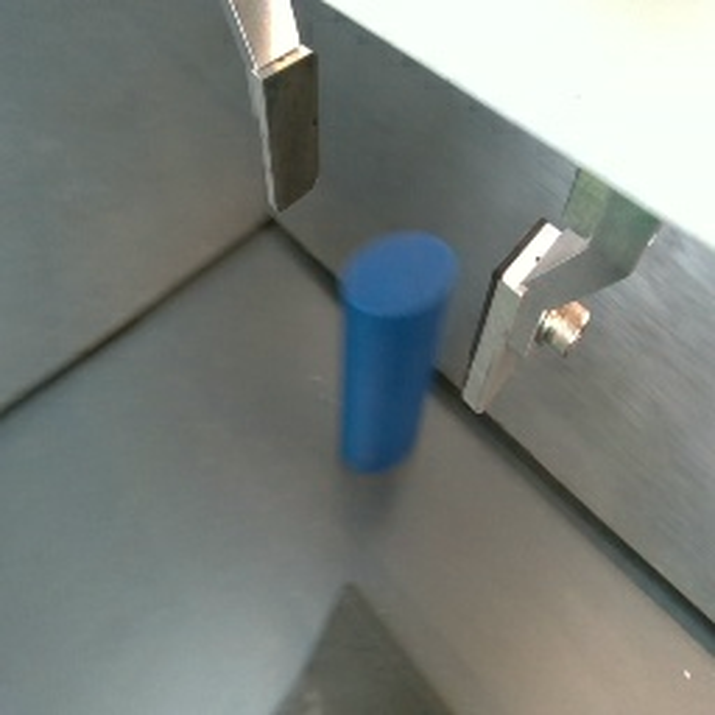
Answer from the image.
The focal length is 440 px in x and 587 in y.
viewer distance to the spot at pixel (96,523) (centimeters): 23.4
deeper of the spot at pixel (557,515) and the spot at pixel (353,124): spot at pixel (353,124)
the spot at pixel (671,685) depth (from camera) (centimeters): 20.5
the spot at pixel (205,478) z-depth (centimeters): 24.9
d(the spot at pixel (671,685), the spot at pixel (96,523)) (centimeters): 29.4
